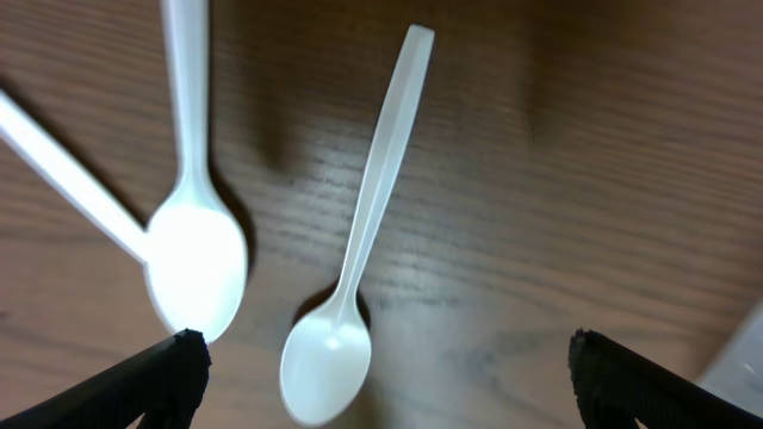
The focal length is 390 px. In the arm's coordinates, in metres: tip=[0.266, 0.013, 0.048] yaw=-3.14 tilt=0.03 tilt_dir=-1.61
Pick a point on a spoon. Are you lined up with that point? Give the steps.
Spoon: pixel (327, 349)
Where the gripper would land: (382, 239)
Gap right in the picture: about -0.022 m
Gap up in the picture: about -0.049 m
Picture right, in the arm's axes = (cos(yaw), sin(yaw)) = (cos(-3.14), sin(-3.14)) = (-1.000, -0.002)
Picture up, in the arm's axes = (-sin(yaw), cos(yaw)) = (0.002, -1.000)
Move = gap right * picture right + gap up * picture up = -0.022 * (-1.000, -0.002) + (-0.049) * (0.002, -1.000) = (0.022, 0.049) m
New position = tip + move = (0.266, 0.013) + (0.022, 0.049) = (0.288, 0.062) m
Length of the move = sqrt(0.022^2 + 0.049^2) = 0.054 m
Lined up (within 0.02 m)? 0.054 >= 0.02, so no
